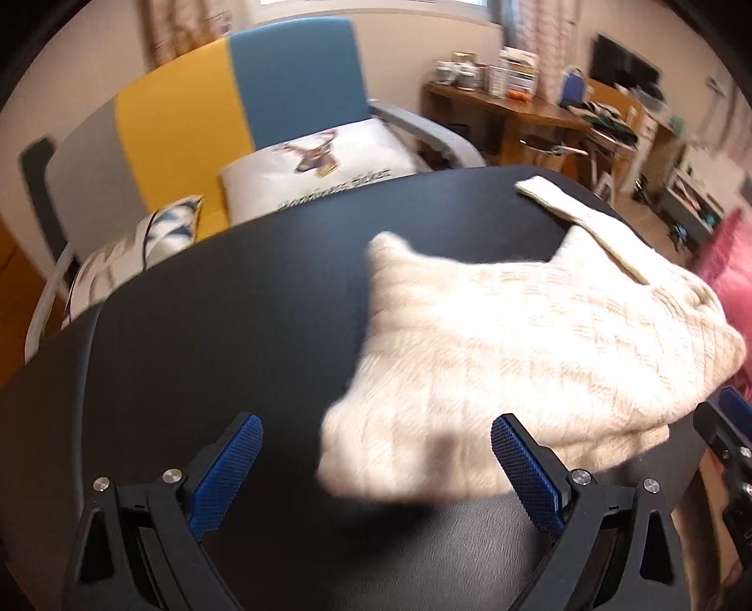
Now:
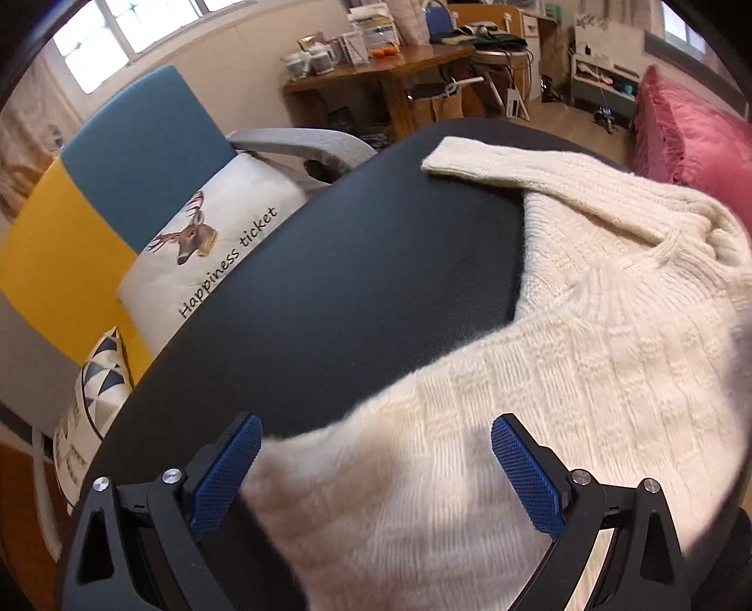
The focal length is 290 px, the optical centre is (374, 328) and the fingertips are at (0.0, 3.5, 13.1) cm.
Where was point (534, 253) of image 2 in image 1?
[558, 257]
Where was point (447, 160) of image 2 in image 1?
[533, 188]
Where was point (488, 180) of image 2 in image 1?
[553, 209]
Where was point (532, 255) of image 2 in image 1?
[556, 257]
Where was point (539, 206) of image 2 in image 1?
[577, 233]
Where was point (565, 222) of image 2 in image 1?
[589, 248]
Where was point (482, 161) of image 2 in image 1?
[555, 198]
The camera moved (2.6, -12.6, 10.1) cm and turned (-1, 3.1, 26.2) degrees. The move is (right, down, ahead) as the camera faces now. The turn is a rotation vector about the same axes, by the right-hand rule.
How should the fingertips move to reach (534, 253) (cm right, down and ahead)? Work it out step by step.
In image 1: (558, 257)
Lens distortion: too large to triangulate
Depth by eye ≈ 17.7 cm
Right of the camera ≈ 11.2 cm
Down from the camera ≈ -5.3 cm
Offset = (right, down, depth) − fingertips = (11.2, -5.3, 17.7) − (0.0, 3.5, 13.1) = (11.2, -8.8, 4.6) cm
If I closed now, would that point be between the fingertips? no
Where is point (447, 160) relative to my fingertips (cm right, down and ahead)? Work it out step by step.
In image 1: (533, 188)
Lens distortion: too large to triangulate
Depth by eye ≈ 26.6 cm
Right of the camera ≈ 7.8 cm
Down from the camera ≈ -18.0 cm
Offset = (right, down, depth) − fingertips = (7.8, -18.0, 26.6) − (0.0, 3.5, 13.1) = (7.8, -21.5, 13.5) cm
If I closed now, would that point be between the fingertips? no
